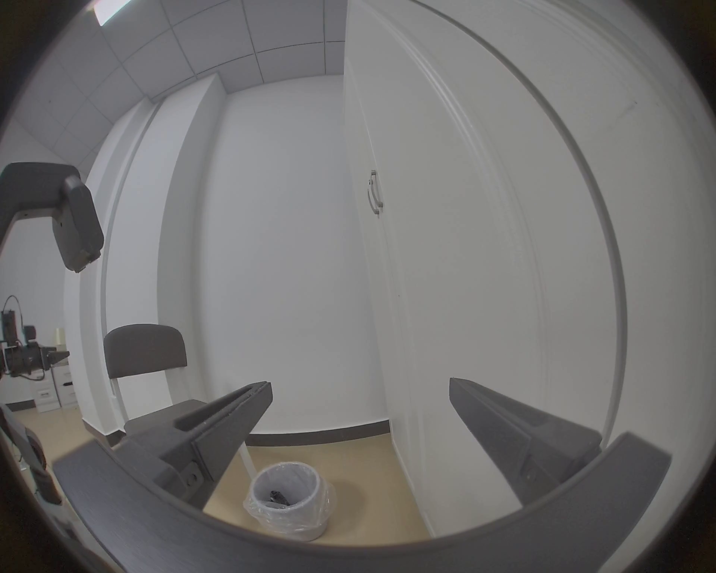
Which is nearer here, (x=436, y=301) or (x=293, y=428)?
(x=436, y=301)

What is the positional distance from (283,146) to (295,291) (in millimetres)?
1020

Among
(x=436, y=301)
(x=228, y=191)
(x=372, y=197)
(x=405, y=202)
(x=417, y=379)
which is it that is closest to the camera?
(x=436, y=301)

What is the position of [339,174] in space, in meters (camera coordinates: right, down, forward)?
(-0.115, -0.717, 1.113)

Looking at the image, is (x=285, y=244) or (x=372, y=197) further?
(x=285, y=244)

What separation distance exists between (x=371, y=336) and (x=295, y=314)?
0.426 meters

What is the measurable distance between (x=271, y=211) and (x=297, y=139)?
23.51 inches

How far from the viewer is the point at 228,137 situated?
3.563 ft

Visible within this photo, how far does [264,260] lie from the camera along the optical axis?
101.6 cm

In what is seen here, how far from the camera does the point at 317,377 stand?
3.186 feet

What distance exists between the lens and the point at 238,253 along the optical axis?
1007 millimetres

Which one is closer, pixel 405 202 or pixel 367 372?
pixel 405 202

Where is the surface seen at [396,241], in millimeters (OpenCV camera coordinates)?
(79, -94, 385)

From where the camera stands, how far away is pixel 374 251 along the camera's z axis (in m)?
0.615

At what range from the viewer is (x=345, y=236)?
106.9 cm

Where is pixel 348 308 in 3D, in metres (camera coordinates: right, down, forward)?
(-0.049, 0.111, 1.026)

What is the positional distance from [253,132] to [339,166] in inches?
30.88

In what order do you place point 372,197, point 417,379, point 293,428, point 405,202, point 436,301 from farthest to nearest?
point 293,428
point 372,197
point 417,379
point 405,202
point 436,301

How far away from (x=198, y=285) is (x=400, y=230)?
1.222 meters

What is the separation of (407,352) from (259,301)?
34.40 inches

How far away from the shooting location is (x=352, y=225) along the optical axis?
107.9 cm

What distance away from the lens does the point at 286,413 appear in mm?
931

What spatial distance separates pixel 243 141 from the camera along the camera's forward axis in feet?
3.576
